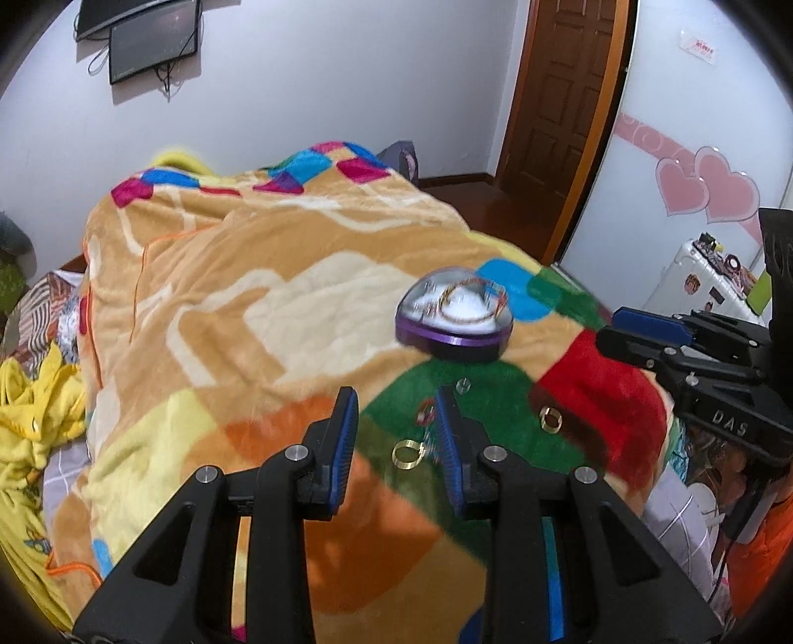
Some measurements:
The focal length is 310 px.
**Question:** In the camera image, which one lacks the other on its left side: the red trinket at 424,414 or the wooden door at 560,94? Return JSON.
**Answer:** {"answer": "the red trinket"}

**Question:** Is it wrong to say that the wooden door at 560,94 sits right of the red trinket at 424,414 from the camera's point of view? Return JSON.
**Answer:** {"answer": "no"}

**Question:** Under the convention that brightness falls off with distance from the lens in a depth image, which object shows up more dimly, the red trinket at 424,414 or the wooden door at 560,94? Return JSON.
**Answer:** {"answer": "the wooden door"}

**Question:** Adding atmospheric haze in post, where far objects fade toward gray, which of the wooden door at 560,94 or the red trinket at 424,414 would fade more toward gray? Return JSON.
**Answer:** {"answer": "the wooden door"}

